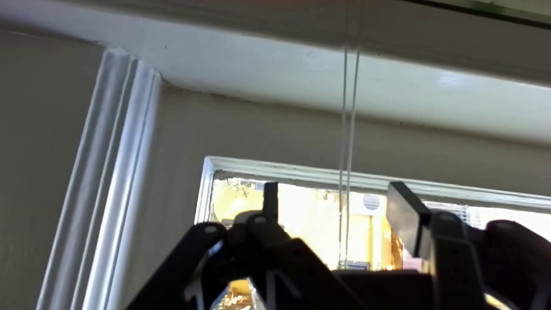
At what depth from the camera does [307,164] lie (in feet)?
0.81

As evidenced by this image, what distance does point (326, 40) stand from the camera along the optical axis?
0.18 meters

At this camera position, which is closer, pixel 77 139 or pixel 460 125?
pixel 77 139

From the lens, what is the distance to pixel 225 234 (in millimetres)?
117

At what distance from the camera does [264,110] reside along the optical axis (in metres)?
0.25

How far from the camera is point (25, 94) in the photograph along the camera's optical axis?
0.603 ft

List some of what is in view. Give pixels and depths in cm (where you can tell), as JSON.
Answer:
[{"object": "upright cord", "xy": [344, 116]}, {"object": "windowsill", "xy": [241, 64], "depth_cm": 20.2}]

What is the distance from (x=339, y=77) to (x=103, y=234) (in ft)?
0.58

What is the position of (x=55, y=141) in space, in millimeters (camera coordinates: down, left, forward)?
(-9, 129, 183)

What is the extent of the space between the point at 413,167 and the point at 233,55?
0.17 meters

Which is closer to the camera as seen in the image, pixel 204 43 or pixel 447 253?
pixel 447 253

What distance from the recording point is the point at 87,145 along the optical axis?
0.19 metres

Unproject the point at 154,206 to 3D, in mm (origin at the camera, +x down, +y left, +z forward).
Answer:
(35, 86, 219)

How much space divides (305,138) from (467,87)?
0.12 meters

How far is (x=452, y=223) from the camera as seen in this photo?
119mm

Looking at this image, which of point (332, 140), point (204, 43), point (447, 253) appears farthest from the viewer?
point (332, 140)

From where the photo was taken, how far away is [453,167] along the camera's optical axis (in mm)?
271

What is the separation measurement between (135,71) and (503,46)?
0.25 meters
